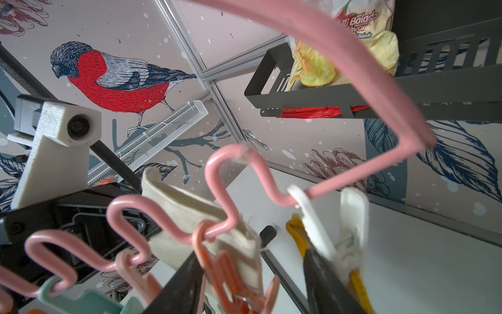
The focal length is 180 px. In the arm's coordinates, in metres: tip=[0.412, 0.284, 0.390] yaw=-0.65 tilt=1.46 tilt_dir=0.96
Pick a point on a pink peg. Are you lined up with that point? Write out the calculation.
Pink peg: at (217, 266)
Going straight down, the gripper lands at: (253, 255)
Error right in the image ≈ -0.016 m
Error up in the image ≈ -0.006 m
Image right, in the arm's axes = (cos(yaw), sin(yaw)) = (cos(-0.65), sin(-0.65)) = (0.796, -0.605)
Image up, in the arm's axes = (-sin(yaw), cos(yaw)) = (0.605, 0.796)
Move = error right × image right + error up × image up = -0.016 × (0.796, -0.605) + (-0.006) × (0.605, 0.796) = (-0.016, 0.005) m
New position = tip + move = (0.412, 0.284) + (-0.016, 0.005) = (0.396, 0.289) m
Distance to move = √((-0.016)² + 0.005²) = 0.017 m
Lined up (within 0.02 m)? 0.017 < 0.02, so yes
